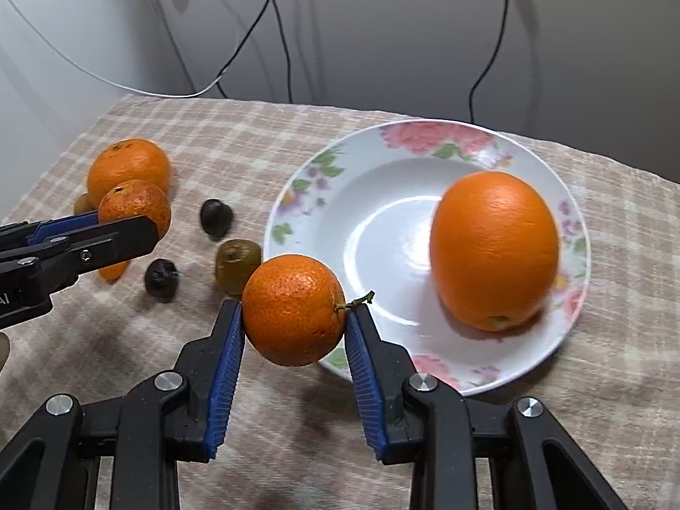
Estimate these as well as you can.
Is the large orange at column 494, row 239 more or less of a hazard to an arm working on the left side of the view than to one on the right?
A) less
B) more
A
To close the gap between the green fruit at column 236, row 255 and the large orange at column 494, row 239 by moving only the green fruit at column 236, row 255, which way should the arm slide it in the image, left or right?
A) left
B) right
B
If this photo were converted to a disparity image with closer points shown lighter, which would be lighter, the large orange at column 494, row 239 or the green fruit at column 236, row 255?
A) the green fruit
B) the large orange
B
